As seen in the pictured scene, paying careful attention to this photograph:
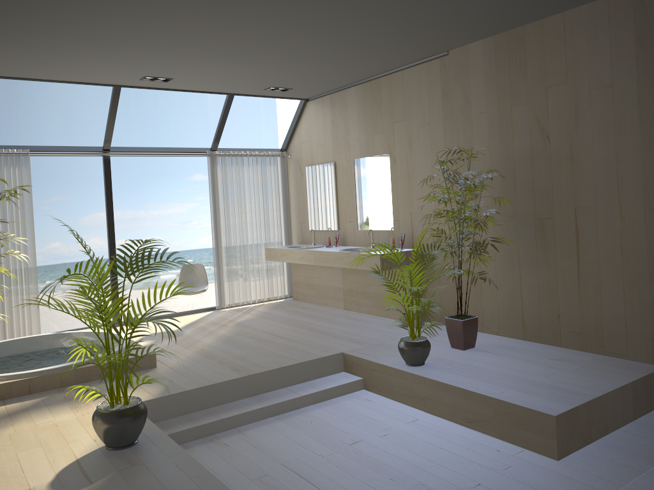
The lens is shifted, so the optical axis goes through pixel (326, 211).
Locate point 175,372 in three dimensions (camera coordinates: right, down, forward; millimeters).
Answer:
(-1245, 1330, 4661)

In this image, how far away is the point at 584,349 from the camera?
457cm

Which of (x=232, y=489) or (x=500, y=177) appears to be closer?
(x=232, y=489)

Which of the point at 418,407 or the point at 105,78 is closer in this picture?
the point at 418,407

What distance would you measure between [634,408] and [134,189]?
50.1 ft

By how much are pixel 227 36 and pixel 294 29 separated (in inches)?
22.4

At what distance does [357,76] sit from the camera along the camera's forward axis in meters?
6.44

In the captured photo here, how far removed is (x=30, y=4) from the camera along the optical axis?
3.76 m

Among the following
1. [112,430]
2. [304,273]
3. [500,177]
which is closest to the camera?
[112,430]

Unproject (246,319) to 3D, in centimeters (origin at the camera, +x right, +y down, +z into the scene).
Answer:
(-95, 129, 671)

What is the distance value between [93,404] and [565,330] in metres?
3.71

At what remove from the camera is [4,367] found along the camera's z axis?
16.6 feet

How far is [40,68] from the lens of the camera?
5.35 m

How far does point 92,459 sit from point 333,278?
4.33 m

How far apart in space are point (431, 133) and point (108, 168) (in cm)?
382

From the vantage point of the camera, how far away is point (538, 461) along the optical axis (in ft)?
10.8

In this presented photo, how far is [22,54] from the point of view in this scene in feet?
16.0

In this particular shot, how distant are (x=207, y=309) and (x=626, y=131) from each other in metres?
5.33

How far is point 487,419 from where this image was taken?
3700 mm

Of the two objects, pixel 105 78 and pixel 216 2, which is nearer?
pixel 216 2

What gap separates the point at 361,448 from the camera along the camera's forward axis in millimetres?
3611

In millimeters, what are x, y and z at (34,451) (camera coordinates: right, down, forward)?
(-1662, 1368, 3215)

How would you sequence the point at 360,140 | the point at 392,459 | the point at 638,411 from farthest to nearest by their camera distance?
the point at 360,140
the point at 638,411
the point at 392,459
